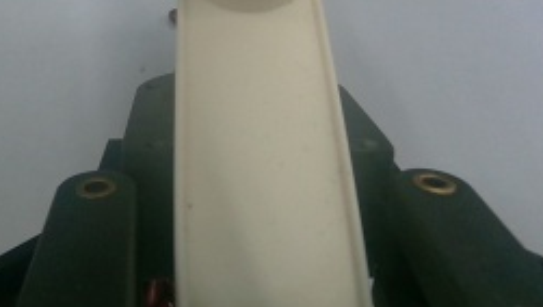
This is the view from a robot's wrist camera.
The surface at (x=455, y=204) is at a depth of 7 cm.
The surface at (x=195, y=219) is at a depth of 7 cm.
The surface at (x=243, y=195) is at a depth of 7 cm.
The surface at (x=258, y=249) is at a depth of 7 cm.
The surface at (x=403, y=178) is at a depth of 8 cm.
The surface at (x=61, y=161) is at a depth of 15 cm.
